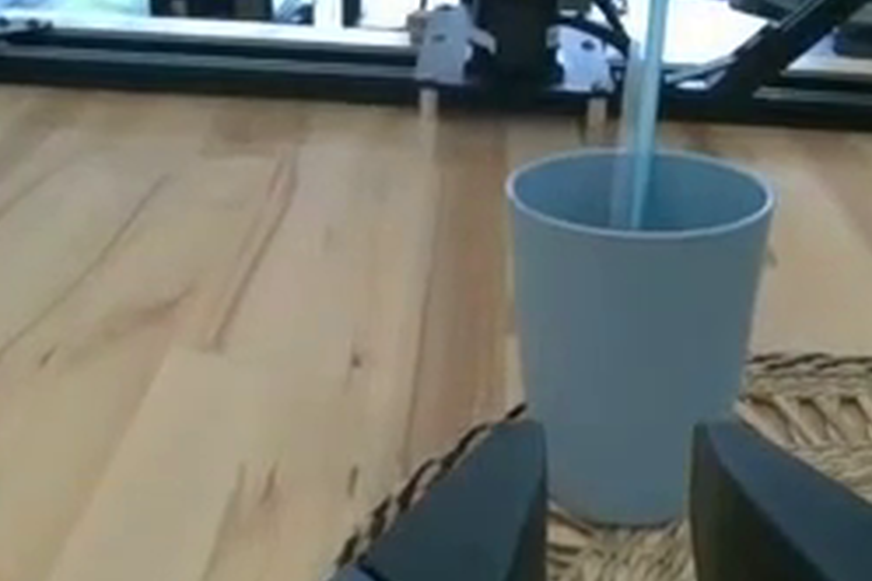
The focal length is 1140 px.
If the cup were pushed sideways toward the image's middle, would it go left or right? Left
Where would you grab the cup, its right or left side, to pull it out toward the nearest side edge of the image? Right
